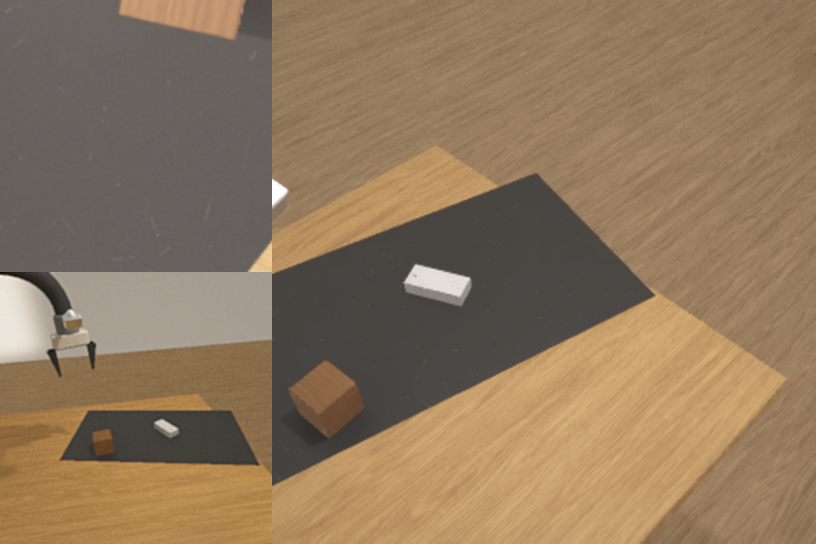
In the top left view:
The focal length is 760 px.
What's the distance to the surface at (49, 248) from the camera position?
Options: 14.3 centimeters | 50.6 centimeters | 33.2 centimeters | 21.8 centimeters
50.6 centimeters

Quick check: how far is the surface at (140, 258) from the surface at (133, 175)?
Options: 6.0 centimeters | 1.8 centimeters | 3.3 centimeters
6.0 centimeters

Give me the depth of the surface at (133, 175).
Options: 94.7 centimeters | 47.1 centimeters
47.1 centimeters

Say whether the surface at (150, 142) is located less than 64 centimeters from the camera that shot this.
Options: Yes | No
Yes

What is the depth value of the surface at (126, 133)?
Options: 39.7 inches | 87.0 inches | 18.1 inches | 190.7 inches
18.1 inches

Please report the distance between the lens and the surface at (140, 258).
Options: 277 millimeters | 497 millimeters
497 millimeters

